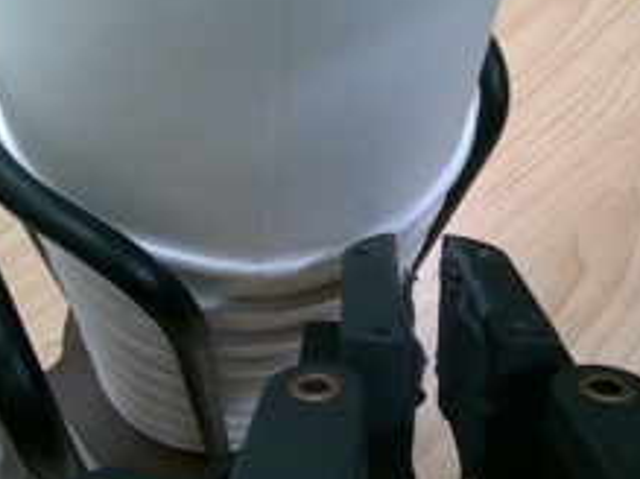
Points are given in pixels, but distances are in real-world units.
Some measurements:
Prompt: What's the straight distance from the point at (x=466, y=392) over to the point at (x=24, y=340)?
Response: 61 millimeters

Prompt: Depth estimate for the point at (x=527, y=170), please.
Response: 292 millimeters

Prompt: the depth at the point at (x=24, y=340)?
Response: 87 millimeters

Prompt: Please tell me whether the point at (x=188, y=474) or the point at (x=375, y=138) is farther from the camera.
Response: the point at (x=188, y=474)

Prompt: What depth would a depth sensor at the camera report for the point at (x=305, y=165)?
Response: 86 millimeters

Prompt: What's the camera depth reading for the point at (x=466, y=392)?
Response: 85 millimeters

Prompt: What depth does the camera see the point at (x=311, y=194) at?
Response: 91 millimeters

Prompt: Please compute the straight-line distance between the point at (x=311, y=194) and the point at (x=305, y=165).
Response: 6 millimeters

